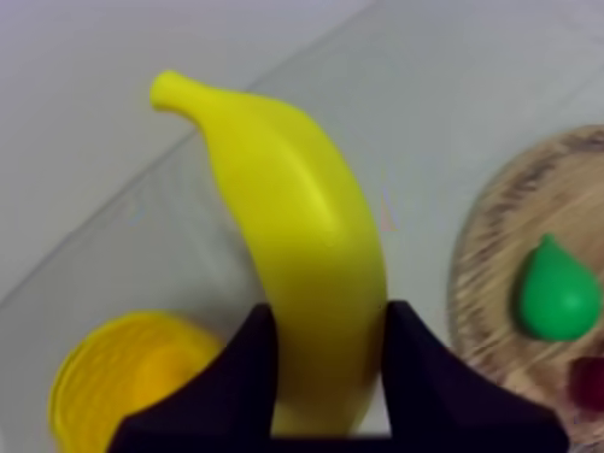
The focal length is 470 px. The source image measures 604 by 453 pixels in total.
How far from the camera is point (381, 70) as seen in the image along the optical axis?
45.0 cm

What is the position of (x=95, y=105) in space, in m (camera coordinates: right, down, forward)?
(-0.194, -0.113, 0.397)

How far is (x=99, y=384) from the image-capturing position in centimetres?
39.3

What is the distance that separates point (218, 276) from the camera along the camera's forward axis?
17.78 inches

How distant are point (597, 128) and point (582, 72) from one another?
67mm

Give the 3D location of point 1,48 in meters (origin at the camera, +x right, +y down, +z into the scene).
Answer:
(-0.240, -0.141, 0.295)

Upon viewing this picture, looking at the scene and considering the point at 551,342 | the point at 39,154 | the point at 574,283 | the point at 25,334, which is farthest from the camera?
the point at 25,334

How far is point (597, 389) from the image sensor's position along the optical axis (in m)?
0.31

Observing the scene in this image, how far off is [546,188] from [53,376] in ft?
1.90

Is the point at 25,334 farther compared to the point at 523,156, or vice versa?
the point at 25,334

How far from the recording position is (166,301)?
46.2 cm

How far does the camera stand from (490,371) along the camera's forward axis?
0.36m

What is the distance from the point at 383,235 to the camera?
0.42 m

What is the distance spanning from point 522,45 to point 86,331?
1.881 ft

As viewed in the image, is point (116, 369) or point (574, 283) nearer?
point (574, 283)

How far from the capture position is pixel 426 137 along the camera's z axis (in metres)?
0.42

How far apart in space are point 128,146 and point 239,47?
15.4 centimetres

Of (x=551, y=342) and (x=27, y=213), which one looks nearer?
(x=551, y=342)

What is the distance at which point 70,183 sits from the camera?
45.8 cm

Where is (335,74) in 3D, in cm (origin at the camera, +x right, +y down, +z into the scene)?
(3.4, -15.7, 46.1)

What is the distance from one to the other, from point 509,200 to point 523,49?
0.17 meters

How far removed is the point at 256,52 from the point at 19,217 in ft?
1.04

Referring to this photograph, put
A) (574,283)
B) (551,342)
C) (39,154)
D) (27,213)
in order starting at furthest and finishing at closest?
(27,213) → (39,154) → (551,342) → (574,283)
